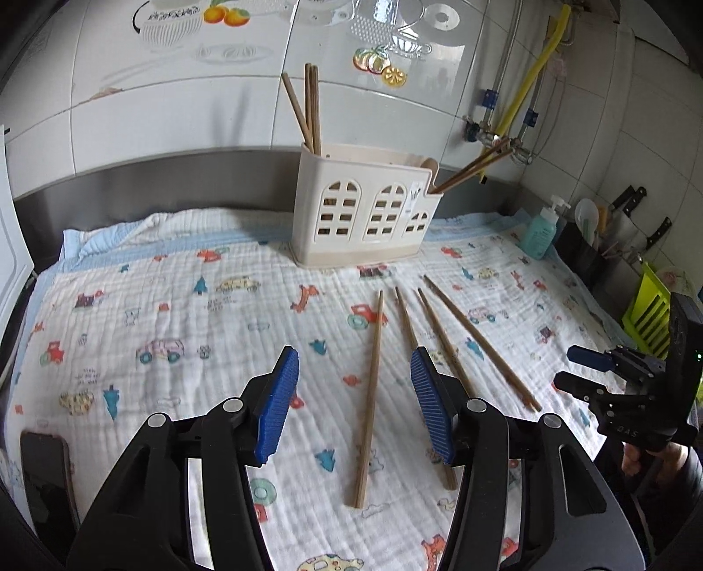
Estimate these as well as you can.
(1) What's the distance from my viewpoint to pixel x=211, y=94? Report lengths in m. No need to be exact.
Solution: 0.26 metres
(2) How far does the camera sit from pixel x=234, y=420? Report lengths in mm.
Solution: 66 millimetres
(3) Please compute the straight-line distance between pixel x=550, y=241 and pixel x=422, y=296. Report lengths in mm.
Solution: 442 millimetres
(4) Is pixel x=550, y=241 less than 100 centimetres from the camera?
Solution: yes
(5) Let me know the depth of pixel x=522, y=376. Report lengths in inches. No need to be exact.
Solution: 11 inches
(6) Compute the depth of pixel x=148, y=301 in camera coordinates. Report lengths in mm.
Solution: 234 millimetres
